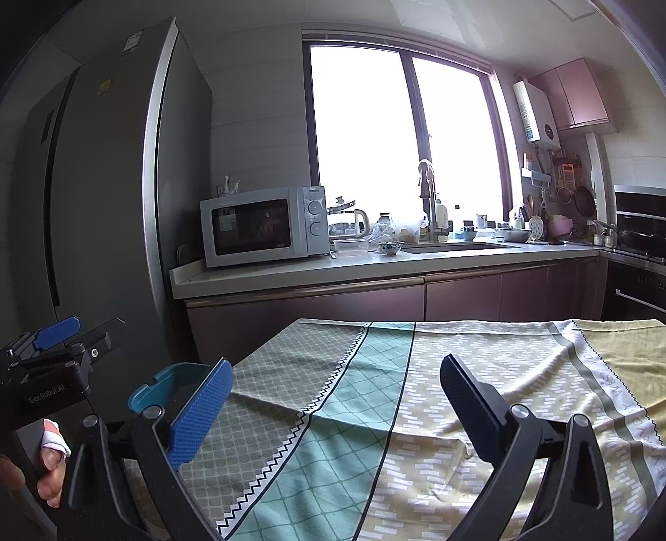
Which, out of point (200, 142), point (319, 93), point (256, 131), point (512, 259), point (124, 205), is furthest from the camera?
point (319, 93)

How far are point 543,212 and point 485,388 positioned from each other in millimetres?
2018

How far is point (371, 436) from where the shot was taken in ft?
0.69

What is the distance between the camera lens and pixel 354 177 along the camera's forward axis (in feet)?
4.30

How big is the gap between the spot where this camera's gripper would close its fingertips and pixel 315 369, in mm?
231

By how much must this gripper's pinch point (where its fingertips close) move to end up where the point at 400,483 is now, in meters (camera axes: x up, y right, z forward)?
(-0.118, 0.051, 0.025)

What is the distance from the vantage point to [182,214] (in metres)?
0.74

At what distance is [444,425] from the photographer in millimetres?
211

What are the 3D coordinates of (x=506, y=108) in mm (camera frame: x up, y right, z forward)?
(1318, 1259, 1195)

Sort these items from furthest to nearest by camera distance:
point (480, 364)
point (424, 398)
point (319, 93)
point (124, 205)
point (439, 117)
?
point (439, 117), point (319, 93), point (124, 205), point (480, 364), point (424, 398)

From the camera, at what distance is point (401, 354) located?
36.8cm

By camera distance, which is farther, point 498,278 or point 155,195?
point 498,278

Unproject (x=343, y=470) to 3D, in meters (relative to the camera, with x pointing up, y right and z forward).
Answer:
(-0.154, 0.007, 0.176)

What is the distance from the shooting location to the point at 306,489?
0.16m

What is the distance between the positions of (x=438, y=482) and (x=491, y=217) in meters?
1.82

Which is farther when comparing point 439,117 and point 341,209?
point 439,117

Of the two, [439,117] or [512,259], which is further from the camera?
[439,117]

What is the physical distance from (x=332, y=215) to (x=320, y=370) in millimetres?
969

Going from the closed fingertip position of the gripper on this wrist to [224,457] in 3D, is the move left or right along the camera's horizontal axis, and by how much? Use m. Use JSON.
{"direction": "left", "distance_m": 0.106}

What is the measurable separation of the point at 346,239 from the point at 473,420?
3.504ft

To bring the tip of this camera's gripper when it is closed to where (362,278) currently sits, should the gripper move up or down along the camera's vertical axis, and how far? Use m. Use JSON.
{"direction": "up", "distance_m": 0.065}

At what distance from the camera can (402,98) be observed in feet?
4.03

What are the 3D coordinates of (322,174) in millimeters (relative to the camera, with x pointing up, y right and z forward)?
(617, -65, 1289)

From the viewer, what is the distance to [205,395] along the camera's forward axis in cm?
7.9

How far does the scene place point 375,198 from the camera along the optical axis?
1348mm

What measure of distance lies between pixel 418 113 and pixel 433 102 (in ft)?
0.62

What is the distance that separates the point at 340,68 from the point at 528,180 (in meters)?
1.47
